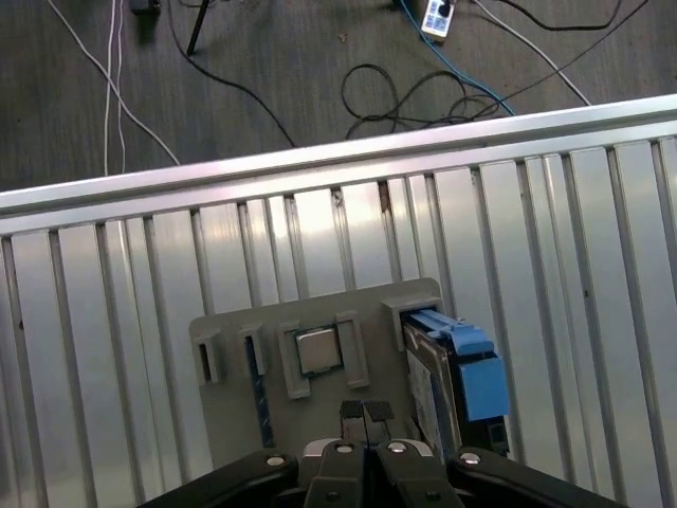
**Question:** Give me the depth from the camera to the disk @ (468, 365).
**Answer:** approx. 192 millimeters

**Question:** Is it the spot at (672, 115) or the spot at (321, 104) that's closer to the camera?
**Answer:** the spot at (672, 115)

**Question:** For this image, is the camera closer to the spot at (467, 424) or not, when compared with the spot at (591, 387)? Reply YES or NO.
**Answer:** YES

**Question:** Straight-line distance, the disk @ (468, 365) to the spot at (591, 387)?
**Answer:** approx. 232 millimeters

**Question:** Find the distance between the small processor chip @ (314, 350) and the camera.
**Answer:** approx. 332 millimeters

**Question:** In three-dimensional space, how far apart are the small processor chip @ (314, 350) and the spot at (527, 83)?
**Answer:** approx. 1206 millimeters

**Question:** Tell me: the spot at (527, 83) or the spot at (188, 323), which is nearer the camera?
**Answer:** the spot at (188, 323)

